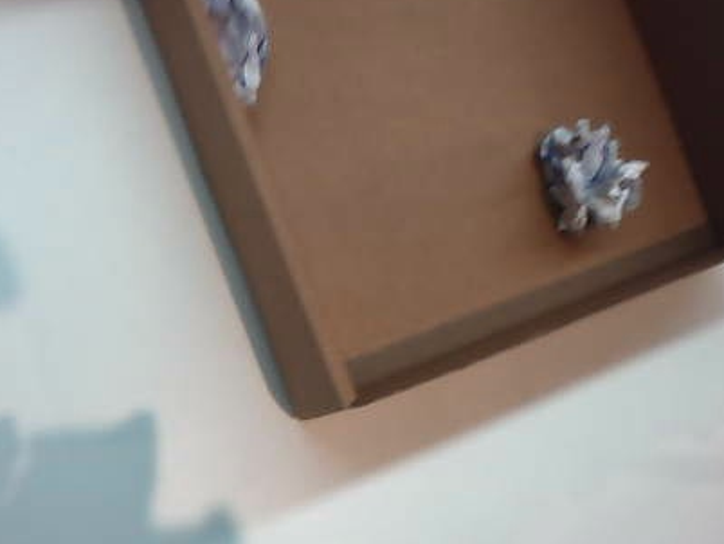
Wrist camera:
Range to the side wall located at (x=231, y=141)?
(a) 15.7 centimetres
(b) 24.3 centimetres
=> (b) 24.3 centimetres
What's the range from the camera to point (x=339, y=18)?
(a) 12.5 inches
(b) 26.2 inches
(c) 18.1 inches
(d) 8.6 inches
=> (a) 12.5 inches
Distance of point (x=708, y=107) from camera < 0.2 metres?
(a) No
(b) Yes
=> (a) No
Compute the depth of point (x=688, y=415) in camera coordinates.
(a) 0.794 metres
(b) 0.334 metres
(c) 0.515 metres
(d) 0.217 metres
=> (b) 0.334 metres
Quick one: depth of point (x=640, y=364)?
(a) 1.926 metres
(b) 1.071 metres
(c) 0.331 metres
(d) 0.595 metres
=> (c) 0.331 metres
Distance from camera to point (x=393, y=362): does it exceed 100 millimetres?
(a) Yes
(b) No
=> (a) Yes
